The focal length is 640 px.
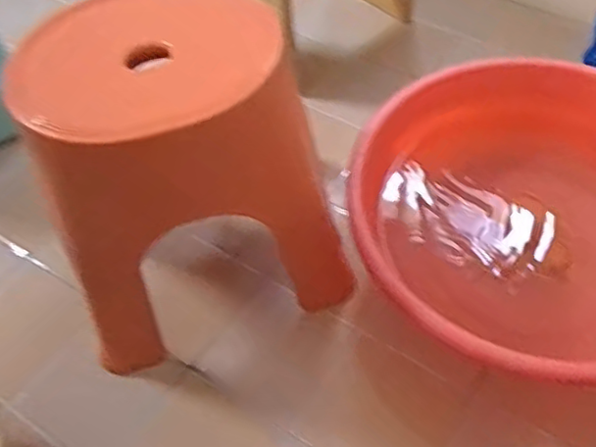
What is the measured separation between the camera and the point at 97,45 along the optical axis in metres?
0.64

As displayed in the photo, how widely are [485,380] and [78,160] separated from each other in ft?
1.65

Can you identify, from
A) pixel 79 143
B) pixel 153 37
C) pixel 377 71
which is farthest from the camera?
pixel 377 71

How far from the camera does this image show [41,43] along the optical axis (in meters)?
0.65

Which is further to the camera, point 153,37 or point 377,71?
point 377,71

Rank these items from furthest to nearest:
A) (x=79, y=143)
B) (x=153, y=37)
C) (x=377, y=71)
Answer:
(x=377, y=71), (x=153, y=37), (x=79, y=143)

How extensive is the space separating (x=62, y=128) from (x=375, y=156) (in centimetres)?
39.4

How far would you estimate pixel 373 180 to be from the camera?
822 millimetres

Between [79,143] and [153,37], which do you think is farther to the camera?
[153,37]

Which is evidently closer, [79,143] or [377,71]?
[79,143]

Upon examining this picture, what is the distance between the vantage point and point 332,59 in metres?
1.08

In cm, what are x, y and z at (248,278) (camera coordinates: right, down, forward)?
(-6.1, 7.0, 83.8)

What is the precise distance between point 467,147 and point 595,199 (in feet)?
0.60

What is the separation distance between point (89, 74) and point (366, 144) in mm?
323

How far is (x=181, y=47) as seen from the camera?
2.127ft

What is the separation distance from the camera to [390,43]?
114.6cm

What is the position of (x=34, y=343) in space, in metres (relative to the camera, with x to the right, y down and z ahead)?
(-0.322, 0.146, 0.830)

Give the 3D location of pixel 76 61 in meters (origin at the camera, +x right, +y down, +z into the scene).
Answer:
(-0.212, -0.159, 0.632)

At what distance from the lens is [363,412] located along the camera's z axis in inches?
29.18

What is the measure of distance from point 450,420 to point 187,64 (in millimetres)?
480

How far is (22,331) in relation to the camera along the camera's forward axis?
33.04 inches

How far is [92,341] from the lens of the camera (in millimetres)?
810

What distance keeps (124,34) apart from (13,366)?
1.421ft
